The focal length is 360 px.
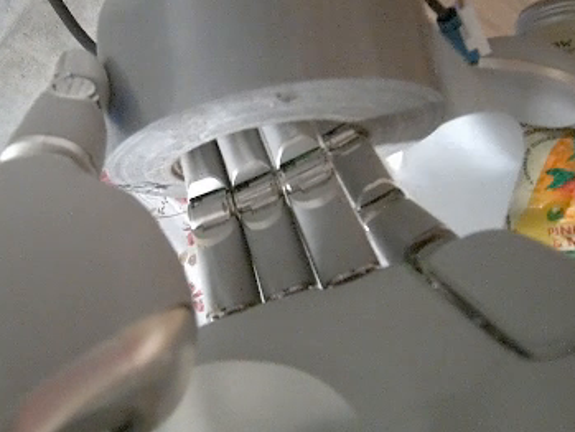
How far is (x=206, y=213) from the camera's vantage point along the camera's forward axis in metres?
0.107

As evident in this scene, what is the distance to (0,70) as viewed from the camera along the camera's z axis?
64.6cm

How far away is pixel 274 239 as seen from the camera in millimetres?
102

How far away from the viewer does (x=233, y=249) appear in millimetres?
104

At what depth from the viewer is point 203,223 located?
0.349ft

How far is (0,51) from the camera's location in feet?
2.045

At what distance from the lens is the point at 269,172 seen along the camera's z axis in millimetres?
111

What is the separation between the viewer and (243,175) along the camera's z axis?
110 mm

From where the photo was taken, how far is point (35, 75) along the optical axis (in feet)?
2.286
